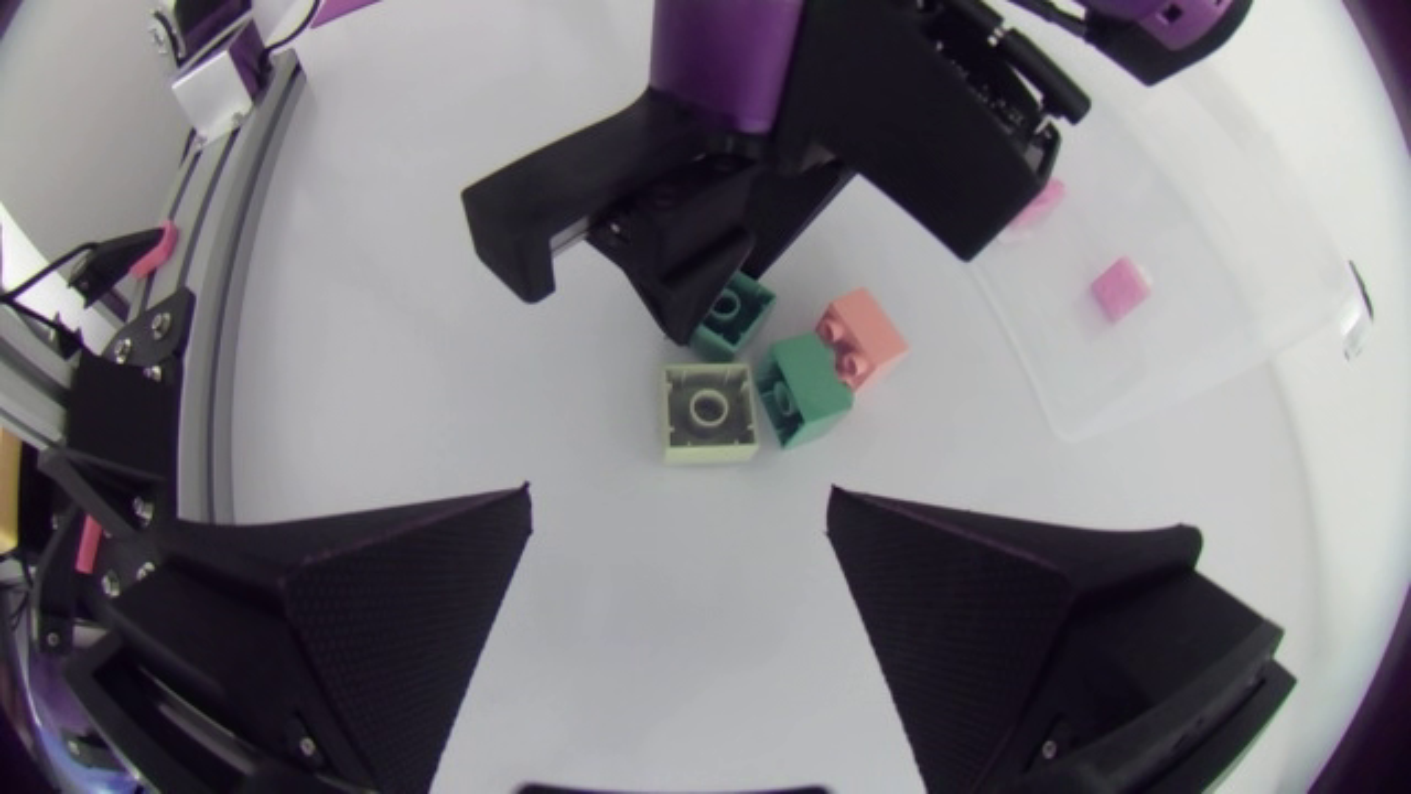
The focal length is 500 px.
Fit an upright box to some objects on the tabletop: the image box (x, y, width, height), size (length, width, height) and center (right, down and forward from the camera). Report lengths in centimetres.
green toy brick: [659, 364, 99, 99], [3.4, 3.2, 2.2], [0.0, 0.8, 18.2] cm

